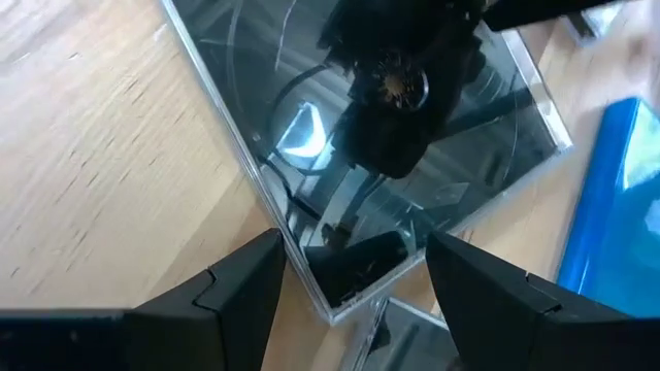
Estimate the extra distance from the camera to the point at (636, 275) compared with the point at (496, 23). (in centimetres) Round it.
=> 3 cm
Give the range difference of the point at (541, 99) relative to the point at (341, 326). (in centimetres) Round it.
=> 6 cm
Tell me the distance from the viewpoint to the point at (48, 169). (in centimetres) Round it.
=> 10 cm
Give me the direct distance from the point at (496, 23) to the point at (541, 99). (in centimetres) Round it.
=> 6 cm
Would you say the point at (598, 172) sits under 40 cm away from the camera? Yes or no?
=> yes
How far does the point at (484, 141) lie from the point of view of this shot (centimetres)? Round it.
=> 16 cm
